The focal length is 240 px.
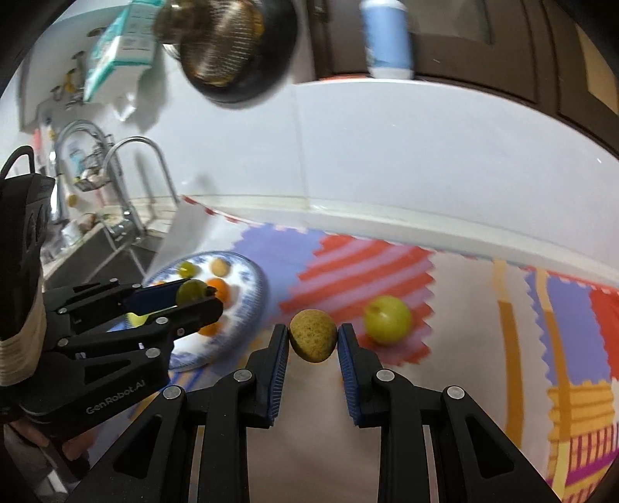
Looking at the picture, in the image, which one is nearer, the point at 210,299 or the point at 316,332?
the point at 316,332

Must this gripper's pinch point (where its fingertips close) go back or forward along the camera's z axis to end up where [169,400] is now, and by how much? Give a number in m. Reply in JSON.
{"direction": "back", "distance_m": 0.072}

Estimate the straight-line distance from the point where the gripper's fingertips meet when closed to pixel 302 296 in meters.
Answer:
0.169

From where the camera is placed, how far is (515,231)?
0.260 meters

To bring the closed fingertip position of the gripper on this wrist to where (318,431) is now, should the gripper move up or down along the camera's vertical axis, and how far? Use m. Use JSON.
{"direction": "down", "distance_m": 0.106}

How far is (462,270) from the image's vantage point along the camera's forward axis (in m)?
0.292

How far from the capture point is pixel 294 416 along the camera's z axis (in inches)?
7.22

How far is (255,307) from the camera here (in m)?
0.274

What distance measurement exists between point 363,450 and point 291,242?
31.4cm

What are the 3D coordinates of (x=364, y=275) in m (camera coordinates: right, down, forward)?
(0.069, 0.013, 0.316)

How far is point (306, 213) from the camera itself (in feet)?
1.271

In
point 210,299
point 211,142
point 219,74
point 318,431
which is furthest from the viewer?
point 211,142

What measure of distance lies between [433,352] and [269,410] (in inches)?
8.26

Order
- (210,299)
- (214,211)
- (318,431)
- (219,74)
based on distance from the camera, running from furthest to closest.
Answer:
1. (214,211)
2. (219,74)
3. (318,431)
4. (210,299)

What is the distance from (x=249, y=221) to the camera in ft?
1.454

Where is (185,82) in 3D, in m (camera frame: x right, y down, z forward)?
(-0.241, -0.347, 0.301)

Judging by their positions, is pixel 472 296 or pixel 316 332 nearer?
pixel 316 332

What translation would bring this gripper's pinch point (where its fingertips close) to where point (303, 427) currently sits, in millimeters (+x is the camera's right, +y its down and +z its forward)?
(-9, 105, 45)

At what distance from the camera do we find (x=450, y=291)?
0.275 m

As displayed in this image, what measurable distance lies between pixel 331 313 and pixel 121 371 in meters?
0.231

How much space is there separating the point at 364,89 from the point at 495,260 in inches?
12.04

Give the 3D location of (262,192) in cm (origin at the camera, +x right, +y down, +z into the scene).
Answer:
(-9.2, -13.3, 41.3)

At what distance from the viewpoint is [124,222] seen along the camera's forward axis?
1.592 feet

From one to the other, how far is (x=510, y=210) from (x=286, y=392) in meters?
0.369

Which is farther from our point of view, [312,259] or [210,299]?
[312,259]

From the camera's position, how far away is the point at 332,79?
25.1cm

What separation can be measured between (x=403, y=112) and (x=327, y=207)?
0.632 feet
